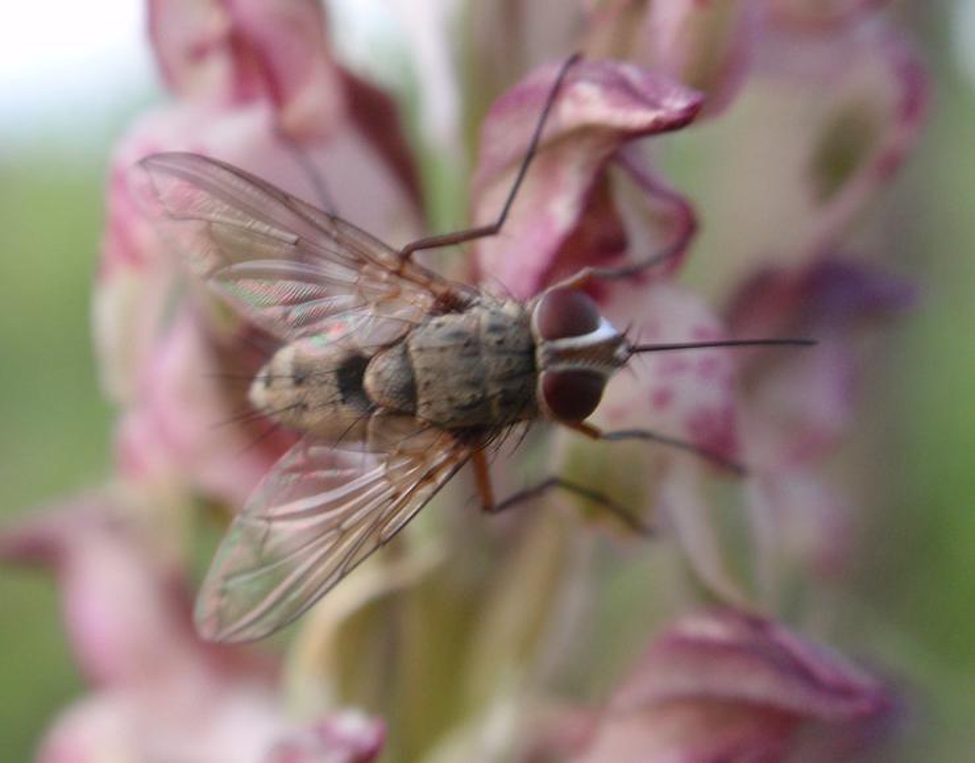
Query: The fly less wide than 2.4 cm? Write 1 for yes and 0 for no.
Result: 1
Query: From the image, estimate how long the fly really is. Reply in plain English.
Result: The object referred to as the fly is roughly 1.5 cm long.
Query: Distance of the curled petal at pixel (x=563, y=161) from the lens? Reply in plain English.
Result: The curled petal at pixel (x=563, y=161) lies at roughly 5.4 cm from the camera.
